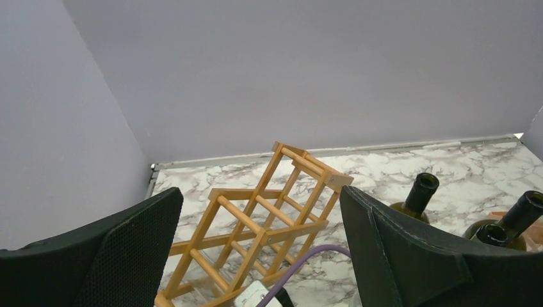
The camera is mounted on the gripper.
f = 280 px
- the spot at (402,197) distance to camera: 71cm
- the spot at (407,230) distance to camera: 9cm
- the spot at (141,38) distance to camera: 60cm
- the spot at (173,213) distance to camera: 14cm
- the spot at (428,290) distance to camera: 7cm
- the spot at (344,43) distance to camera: 64cm
